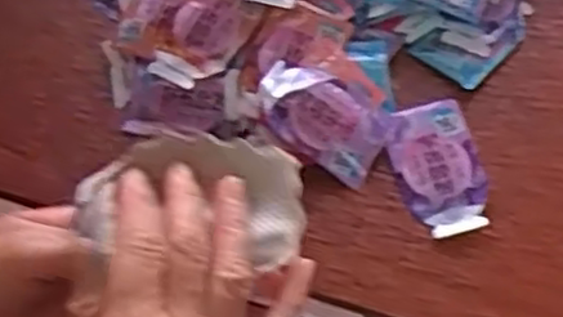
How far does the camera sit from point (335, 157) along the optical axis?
0.490m

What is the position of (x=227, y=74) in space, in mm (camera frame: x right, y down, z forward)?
(-31, -48, 504)

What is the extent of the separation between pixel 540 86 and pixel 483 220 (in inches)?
3.96

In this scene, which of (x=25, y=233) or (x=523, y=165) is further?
(x=523, y=165)

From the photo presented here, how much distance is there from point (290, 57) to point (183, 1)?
2.89 inches

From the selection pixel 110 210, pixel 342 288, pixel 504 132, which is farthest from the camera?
pixel 504 132

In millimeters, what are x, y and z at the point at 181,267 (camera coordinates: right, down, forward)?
(-42, 45, 367)

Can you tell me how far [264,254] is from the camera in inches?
15.36

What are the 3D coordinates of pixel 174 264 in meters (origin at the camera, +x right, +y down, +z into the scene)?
(-0.044, 0.044, 0.367)

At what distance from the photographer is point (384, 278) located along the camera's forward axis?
468mm

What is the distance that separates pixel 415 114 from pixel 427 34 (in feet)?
0.181

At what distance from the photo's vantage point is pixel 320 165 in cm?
49.0

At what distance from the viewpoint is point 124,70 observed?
51.6cm

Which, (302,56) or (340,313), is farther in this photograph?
(340,313)

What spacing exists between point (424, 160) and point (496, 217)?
50mm

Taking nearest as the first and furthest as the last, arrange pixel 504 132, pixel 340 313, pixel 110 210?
pixel 110 210 < pixel 504 132 < pixel 340 313

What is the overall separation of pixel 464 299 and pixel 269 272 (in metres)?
0.124

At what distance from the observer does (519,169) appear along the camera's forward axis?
1.643 ft

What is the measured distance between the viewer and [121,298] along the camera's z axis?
1.163ft

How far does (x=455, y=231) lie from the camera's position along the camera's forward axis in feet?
1.569

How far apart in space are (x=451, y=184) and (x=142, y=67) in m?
0.189

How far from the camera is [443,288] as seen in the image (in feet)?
1.527

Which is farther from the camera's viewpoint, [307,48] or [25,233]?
[307,48]
